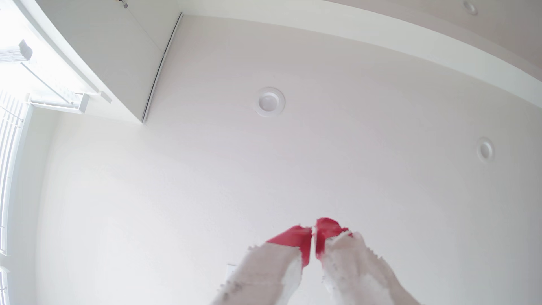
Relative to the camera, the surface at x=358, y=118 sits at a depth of 0.65 m.
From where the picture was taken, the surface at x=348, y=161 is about 0.62 m away.
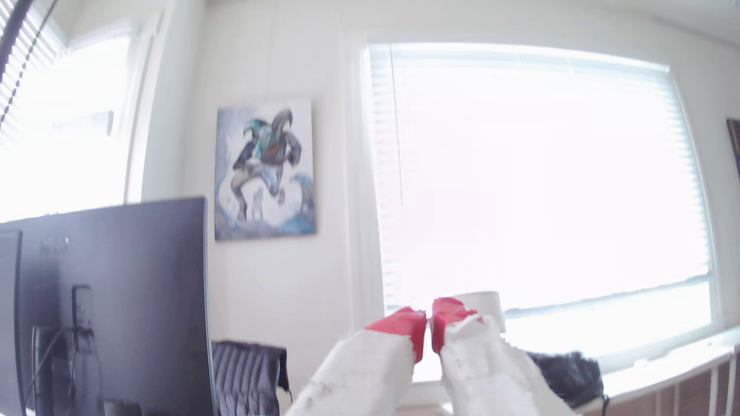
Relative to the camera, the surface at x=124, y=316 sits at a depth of 0.63 m.
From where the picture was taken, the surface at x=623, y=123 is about 1.93 m away.
